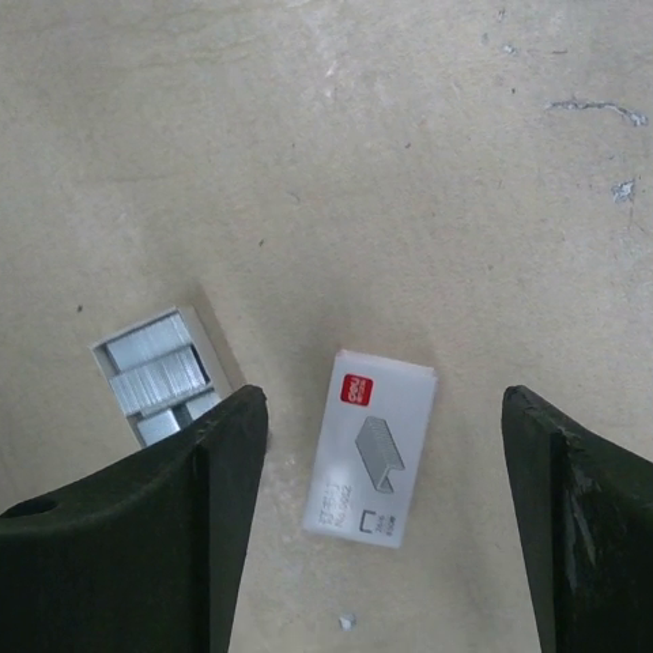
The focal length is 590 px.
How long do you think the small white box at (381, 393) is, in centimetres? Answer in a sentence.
In the real world, the longest dimension of the small white box at (381, 393) is about 5.6 cm.
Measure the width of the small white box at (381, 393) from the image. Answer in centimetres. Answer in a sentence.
Side to side, the width of the small white box at (381, 393) is about 2.9 cm.
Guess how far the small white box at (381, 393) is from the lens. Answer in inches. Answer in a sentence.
In camera coordinates, the small white box at (381, 393) has a depth of 6.7 in.
